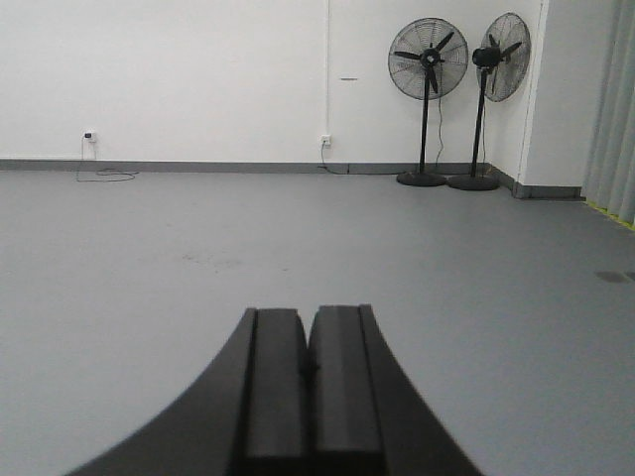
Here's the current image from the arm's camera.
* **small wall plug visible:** Yes.
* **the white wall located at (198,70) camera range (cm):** 417
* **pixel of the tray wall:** Not found.
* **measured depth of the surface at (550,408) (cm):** 148
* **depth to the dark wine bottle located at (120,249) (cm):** Dark wine bottle not visible.
